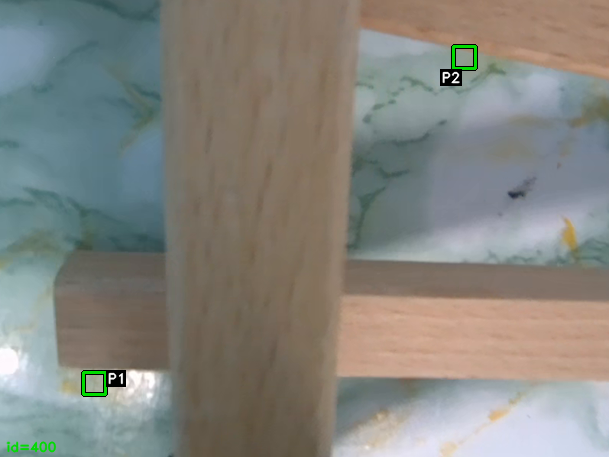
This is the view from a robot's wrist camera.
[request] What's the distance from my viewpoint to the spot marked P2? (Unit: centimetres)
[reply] ~11.7 centimeters
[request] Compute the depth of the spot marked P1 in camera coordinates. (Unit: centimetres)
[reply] ~11.6 centimeters
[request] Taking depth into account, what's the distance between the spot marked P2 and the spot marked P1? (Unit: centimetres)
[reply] ~10.9 centimeters
